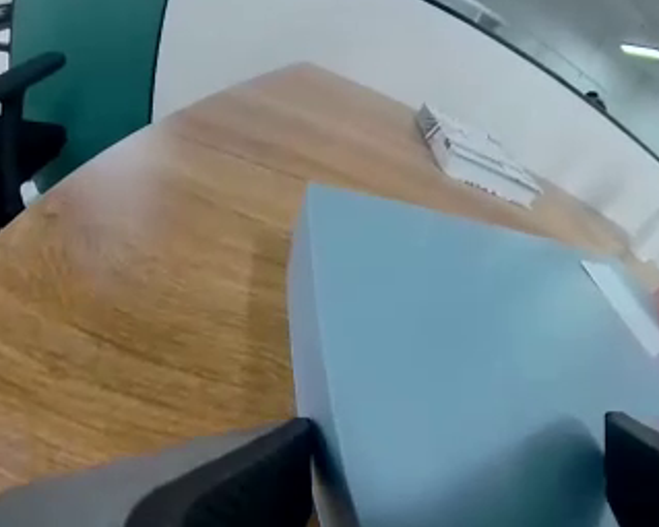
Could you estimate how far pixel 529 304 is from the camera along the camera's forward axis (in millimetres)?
102

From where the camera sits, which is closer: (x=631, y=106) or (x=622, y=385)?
(x=622, y=385)

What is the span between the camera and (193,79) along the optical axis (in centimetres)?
69.9

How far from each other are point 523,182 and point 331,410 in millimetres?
449

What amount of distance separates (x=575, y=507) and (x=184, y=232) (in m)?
0.216

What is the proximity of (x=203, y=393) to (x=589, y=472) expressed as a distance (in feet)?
0.470

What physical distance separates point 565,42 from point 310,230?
6699mm

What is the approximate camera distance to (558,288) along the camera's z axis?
11.0cm

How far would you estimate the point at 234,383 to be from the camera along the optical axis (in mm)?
133

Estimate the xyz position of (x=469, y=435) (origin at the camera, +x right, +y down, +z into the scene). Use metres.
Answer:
(0.034, 0.047, 0.070)

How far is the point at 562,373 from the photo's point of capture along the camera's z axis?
3.31 inches

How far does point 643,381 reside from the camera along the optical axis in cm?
8.3

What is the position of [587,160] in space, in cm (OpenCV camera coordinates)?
(62.8, -28.0, 58.1)

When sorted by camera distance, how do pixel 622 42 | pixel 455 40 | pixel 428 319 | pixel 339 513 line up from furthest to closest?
1. pixel 622 42
2. pixel 455 40
3. pixel 428 319
4. pixel 339 513

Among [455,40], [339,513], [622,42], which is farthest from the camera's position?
[622,42]

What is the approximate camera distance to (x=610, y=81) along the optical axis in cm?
377.0

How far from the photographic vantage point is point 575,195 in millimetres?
646

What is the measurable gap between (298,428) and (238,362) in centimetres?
6.4

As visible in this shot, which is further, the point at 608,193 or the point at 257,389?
the point at 608,193

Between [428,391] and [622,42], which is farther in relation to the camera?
[622,42]

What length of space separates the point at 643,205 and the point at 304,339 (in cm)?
104.7

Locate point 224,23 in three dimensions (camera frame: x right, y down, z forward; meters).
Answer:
(-0.263, -0.497, 0.610)

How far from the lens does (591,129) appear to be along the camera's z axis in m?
0.534
